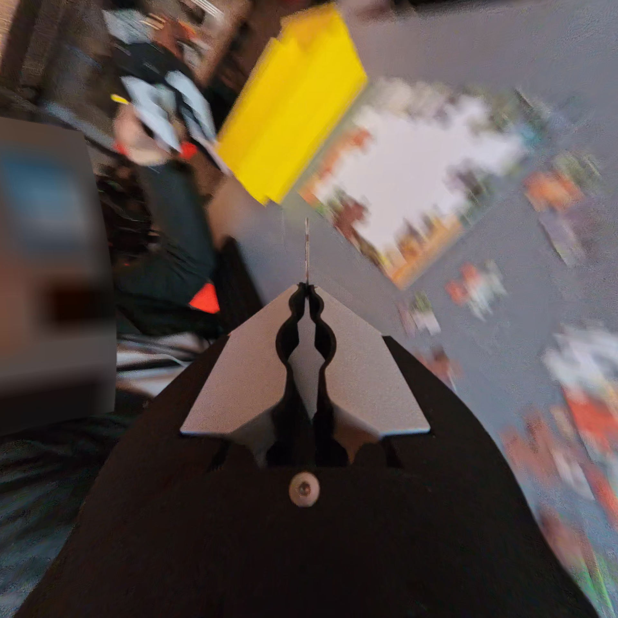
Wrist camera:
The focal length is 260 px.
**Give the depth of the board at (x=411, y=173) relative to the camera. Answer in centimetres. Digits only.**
31.7

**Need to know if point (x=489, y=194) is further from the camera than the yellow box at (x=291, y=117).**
No.

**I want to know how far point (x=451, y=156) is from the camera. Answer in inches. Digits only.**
11.3

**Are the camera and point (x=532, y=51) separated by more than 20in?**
No.

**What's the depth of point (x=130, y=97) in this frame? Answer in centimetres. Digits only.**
30.7

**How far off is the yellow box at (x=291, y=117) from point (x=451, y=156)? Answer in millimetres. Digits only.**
287

